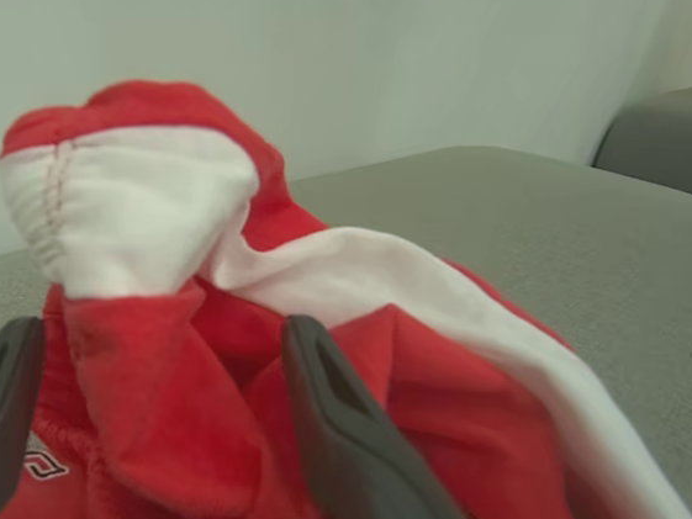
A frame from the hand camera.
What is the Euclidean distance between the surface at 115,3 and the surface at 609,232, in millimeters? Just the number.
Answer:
454
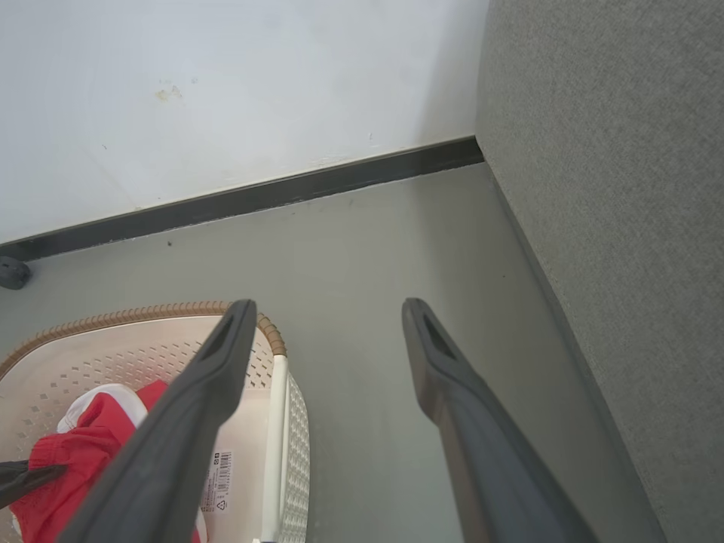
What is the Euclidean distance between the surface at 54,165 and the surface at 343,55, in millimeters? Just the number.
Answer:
442
